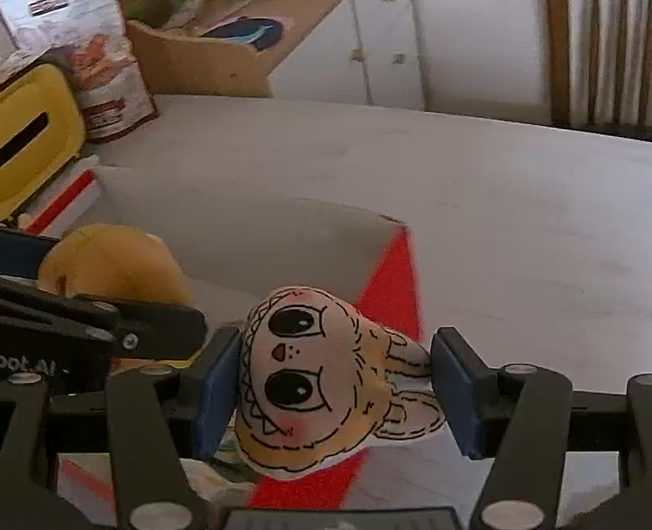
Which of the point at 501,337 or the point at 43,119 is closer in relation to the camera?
the point at 501,337

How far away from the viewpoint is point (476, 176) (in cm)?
53.4

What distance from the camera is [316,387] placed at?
129mm

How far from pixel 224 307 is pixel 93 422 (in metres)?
0.393

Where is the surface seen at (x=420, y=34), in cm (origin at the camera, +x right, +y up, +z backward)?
(20.7, 50.0, -123.0)

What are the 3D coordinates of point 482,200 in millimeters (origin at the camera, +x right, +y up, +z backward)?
(137, 55, -511)

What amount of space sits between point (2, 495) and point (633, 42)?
1.163m

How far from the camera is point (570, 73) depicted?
1.022 meters

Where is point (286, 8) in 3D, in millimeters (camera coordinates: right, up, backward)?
(-62, 386, -849)

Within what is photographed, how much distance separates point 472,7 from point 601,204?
818mm

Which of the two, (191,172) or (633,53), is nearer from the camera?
(191,172)

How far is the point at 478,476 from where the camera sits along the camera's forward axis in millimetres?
343

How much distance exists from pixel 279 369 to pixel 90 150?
66.3cm

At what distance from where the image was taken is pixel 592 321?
15.75 inches

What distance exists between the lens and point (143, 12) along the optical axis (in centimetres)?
81.7

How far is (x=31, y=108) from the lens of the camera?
1.950 ft

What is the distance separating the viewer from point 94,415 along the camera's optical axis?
87mm

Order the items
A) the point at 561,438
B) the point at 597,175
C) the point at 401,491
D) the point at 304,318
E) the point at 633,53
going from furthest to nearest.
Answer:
1. the point at 633,53
2. the point at 597,175
3. the point at 401,491
4. the point at 304,318
5. the point at 561,438

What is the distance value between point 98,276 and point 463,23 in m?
1.163

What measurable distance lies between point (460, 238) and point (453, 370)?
38.2cm

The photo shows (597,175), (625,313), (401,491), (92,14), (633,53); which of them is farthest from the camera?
(633,53)

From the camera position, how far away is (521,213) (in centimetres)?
48.9

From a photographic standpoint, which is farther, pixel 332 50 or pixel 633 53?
pixel 633 53
